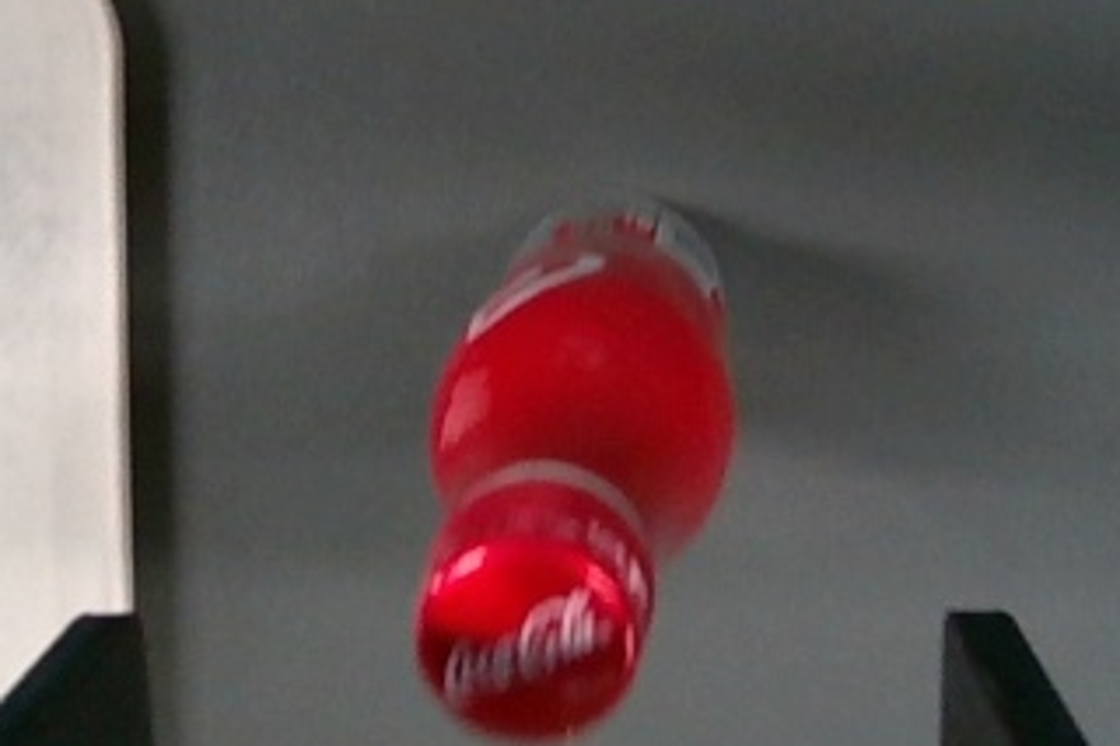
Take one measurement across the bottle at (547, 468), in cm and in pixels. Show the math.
Physical span ≈ 4.7 cm
Edges: (432, 460), (722, 481)
Span in pixels = √((722 − 432)² + (481 − 460)²) = 291 px
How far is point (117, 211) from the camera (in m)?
0.33
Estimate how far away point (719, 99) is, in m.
0.33
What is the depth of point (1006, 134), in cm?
32.4
